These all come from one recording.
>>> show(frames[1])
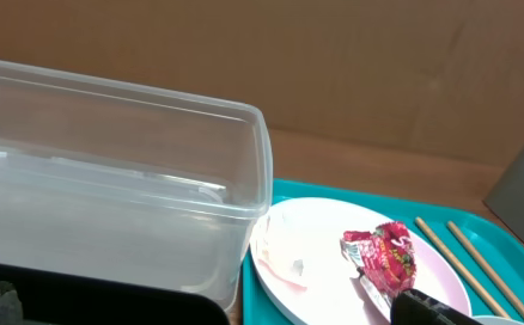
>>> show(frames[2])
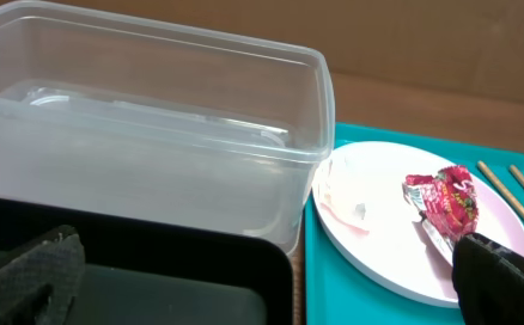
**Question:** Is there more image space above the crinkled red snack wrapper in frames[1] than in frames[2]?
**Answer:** yes

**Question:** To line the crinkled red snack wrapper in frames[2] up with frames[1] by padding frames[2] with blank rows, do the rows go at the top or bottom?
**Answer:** top

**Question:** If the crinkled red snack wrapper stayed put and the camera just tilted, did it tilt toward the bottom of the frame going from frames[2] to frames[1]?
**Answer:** no

